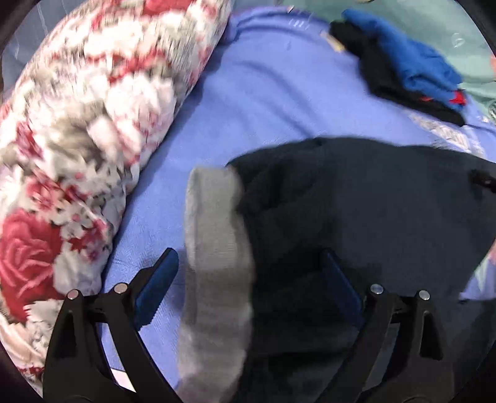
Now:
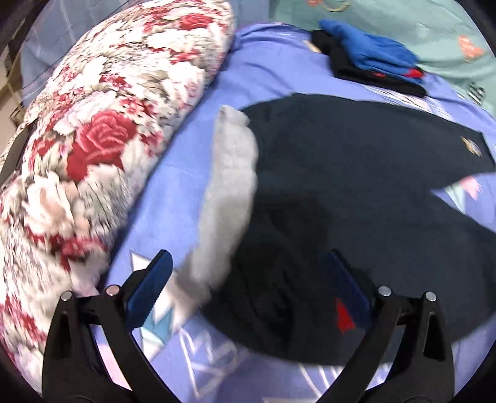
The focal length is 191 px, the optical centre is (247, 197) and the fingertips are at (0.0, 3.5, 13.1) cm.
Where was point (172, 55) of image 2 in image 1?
[116, 66]
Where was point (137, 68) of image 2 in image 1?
[54, 108]
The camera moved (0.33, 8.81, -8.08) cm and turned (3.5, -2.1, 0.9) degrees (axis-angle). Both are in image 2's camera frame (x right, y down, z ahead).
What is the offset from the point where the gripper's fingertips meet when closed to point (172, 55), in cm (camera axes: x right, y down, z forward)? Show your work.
Match in image 1: (116, 66)
Lens distortion: too large to triangulate
Depth by eye ≈ 19.0 cm
Right of the camera ≈ -10.1 cm
Down from the camera ≈ -19.1 cm
From the fingertips = (right, down, depth) − fingertips = (-10.1, -19.1, 19.0) − (0.0, 3.5, 13.1) = (-10.1, -22.6, 5.9) cm
Between the fingers? no
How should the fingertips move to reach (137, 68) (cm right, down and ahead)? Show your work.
Match in image 1: (54, 108)
Lens distortion: too large to triangulate
Depth by eye ≈ 15.8 cm
Right of the camera ≈ -13.0 cm
Down from the camera ≈ -15.2 cm
From the fingertips = (right, down, depth) − fingertips = (-13.0, -15.2, 15.8) − (0.0, 3.5, 13.1) = (-13.0, -18.7, 2.7) cm
Between the fingers? no
